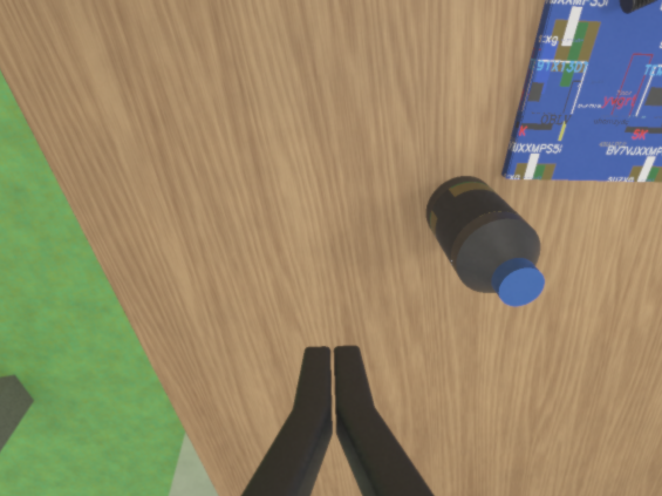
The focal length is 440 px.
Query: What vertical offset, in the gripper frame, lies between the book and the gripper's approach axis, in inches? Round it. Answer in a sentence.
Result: Relative to where the jaws point in the wrist view, the book is 1in up.
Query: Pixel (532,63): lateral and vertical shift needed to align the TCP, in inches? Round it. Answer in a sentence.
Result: To line the gripper up with pixel (532,63), it should move 6in right and 2in up.
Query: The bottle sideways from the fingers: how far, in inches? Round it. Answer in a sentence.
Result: Laterally, the bottle lies away from the gripper tips by 4in right.
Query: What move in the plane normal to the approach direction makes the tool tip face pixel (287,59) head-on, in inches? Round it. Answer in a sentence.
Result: Pointing the fingers straight at pixel (287,59) calls for a shift of 1in left and 2in up.
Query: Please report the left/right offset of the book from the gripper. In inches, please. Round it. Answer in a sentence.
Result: Seen from the wrist camera, the book is offset from the fingertips by 9in right.
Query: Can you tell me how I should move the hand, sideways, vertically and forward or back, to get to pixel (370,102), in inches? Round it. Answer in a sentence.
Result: To land the fingertips on pixel (370,102), translate the gripper 1in right, 1in up and 11in forward.
